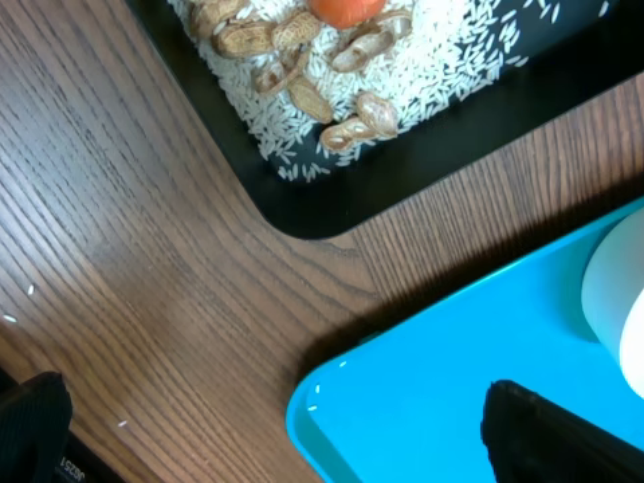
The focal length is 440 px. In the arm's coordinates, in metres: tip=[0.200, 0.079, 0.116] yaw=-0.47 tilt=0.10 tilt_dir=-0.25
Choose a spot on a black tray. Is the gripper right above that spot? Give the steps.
Black tray: pixel (588, 55)
Going straight down, the gripper lands at: (253, 204)
Error right in the picture ~ 0.134 m
Error up in the picture ~ 0.068 m
Picture right, in the arm's axes = (cos(yaw), sin(yaw)) = (cos(-0.47), sin(-0.47)) = (0.892, -0.453)
Picture up, in the arm's axes = (-sin(yaw), cos(yaw)) = (0.453, 0.892)
Move = error right * picture right + error up * picture up = 0.134 * (0.892, -0.453) + 0.068 * (0.453, 0.892) = (0.150, 0.000) m
New position = tip + move = (0.200, 0.079) + (0.150, 0.000) = (0.350, 0.079) m
Length of the move = sqrt(0.150**2 + 0.000**2) = 0.150 m
Lined up (within 0.02 m)? 0.150 >= 0.02, so no
